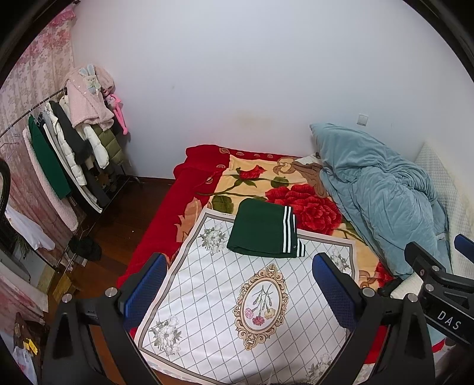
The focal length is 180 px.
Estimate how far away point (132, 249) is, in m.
1.276
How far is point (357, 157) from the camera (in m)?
0.873
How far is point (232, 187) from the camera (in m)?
1.132
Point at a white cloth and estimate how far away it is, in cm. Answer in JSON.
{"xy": [213, 299], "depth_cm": 65.8}
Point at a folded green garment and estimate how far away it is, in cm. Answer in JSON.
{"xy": [261, 228], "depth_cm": 85.9}
